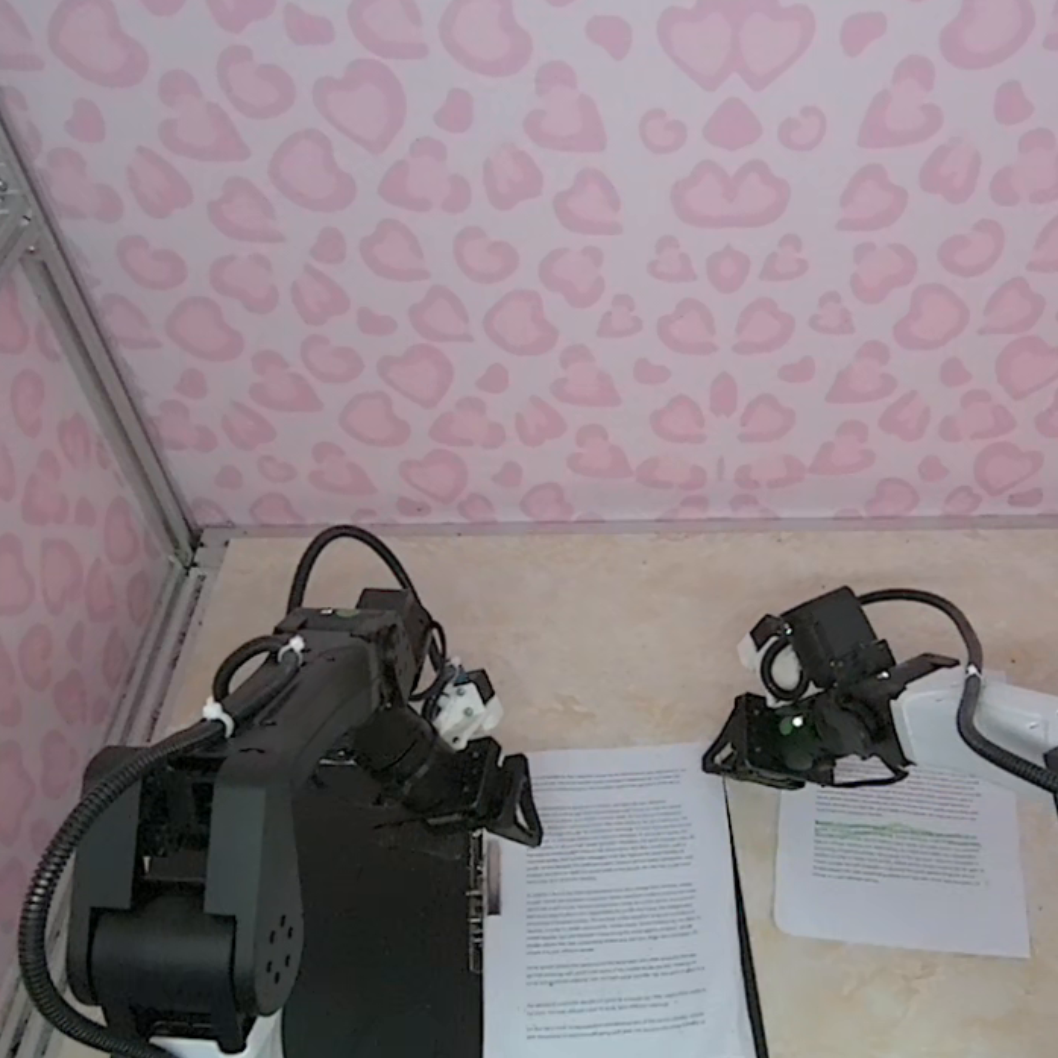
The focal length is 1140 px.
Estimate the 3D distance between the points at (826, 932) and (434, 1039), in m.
0.323
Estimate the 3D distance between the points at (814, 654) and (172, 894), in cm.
50.1
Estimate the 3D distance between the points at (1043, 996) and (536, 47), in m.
0.848
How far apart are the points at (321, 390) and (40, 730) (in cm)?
40.7
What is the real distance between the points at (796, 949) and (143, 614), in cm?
76.5
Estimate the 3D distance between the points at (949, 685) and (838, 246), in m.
0.458
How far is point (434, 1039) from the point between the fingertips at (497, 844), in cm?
15.5
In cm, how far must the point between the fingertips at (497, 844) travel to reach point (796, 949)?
26.1
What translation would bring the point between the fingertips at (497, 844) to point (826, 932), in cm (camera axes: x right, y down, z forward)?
27.1, 7.3, 0.3
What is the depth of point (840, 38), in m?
0.889
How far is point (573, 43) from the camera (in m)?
0.885
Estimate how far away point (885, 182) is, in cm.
98.0
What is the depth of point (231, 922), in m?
0.527
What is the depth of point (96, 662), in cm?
110.9
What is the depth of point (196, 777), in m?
0.558
